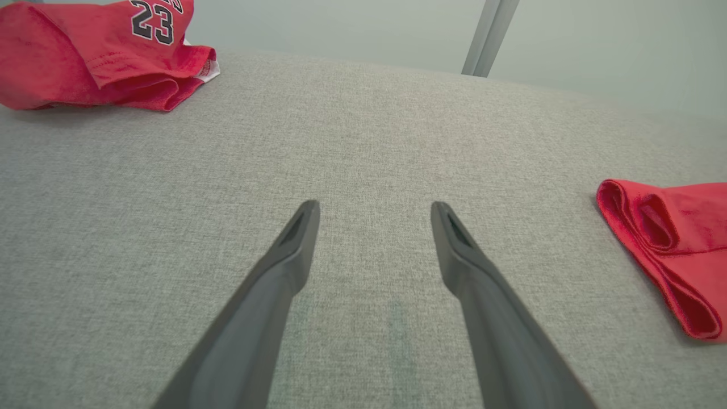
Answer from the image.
Comparing how far pixel x=455, y=69 and pixel x=206, y=213 are from the camera, the farther is pixel x=455, y=69.
From the lens, pixel x=262, y=336 is about 6.4 cm away.
A string stretched from pixel x=455, y=69 to pixel x=427, y=175 would measure 58.1 cm.
Between pixel x=427, y=175 and pixel x=174, y=48, the one more in the foreground is pixel x=427, y=175.
Pixel x=80, y=304 and pixel x=669, y=174 differ in depth, and the closer of them is pixel x=80, y=304.
The segment joining pixel x=262, y=336 and pixel x=80, y=304 has a length of 13.0 cm.
